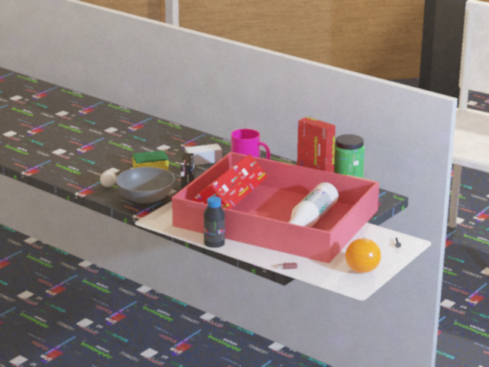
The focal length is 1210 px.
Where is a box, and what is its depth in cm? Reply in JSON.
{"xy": [315, 144], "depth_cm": 294.9}
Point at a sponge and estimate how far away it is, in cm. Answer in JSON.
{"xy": [150, 160], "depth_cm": 310.3}
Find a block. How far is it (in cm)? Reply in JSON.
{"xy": [205, 154], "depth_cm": 315.7}
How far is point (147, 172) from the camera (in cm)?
302.6
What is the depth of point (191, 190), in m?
2.880
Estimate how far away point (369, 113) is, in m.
3.200
